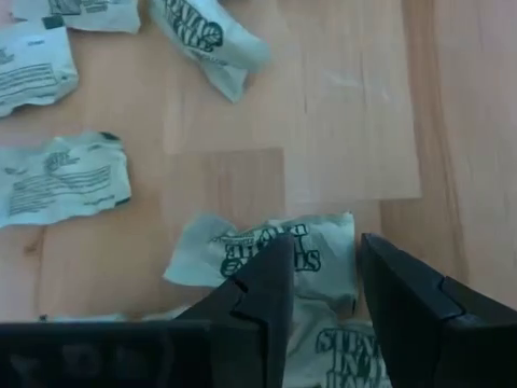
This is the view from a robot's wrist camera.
Relative to my fingers, the green-and-white Stevia packet at (17, 73) is on my left.
The vertical component of the green-and-white Stevia packet at (17, 73)'s offset from the gripper axis, in the wrist image, is five centimetres up.
Moving straight along its axis, the tool tip reaches the level of the green-and-white Stevia packet at (17, 73) after four centimetres.
